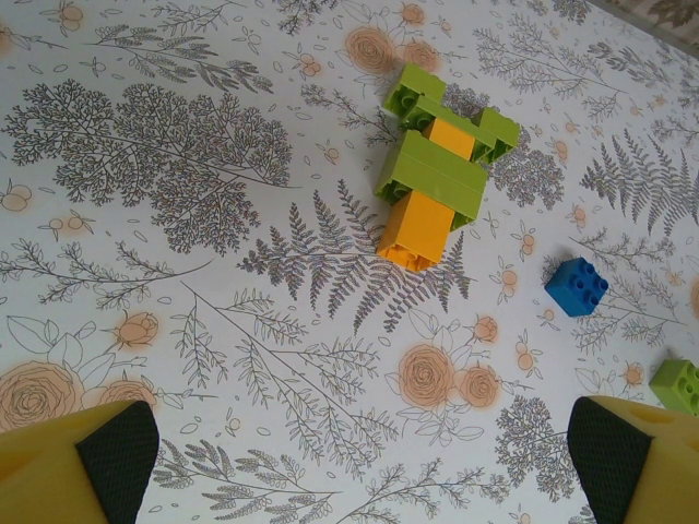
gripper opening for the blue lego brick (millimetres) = 38
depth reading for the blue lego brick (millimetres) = 312
